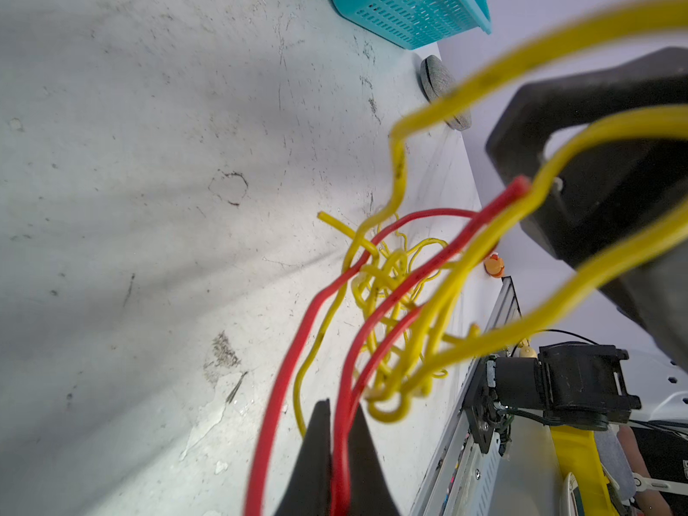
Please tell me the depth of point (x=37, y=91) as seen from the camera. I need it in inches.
4.3
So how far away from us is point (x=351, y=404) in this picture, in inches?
3.5
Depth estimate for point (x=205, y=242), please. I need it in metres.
0.149
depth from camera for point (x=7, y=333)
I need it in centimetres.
9.4
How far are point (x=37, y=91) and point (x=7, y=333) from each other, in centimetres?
8.5
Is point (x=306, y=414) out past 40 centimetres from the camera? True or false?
False.
